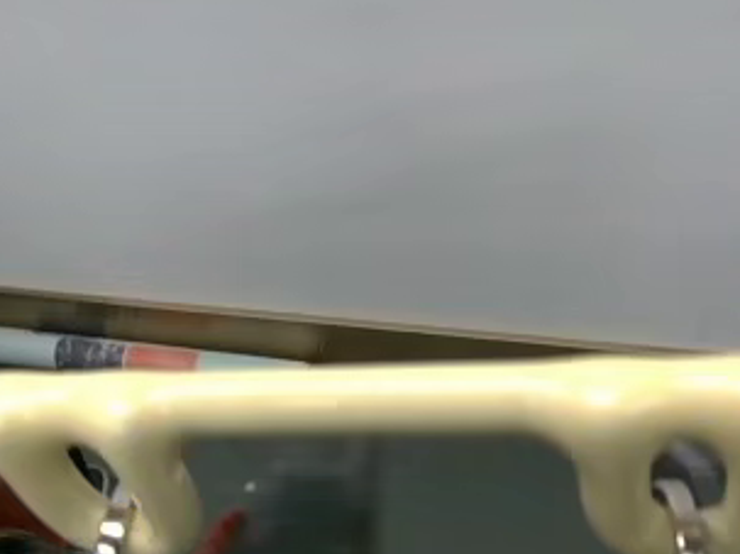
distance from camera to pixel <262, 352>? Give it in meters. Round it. Estimated at 1.16 meters.
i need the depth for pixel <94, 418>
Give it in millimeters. Close to 80 millimeters.
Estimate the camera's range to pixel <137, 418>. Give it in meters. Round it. I'd estimate 0.08 meters.
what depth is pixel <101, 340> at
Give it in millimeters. Maybe 1209 millimeters.
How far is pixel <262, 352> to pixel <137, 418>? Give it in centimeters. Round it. Best guess: 109 centimeters.
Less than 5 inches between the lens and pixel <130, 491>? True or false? true
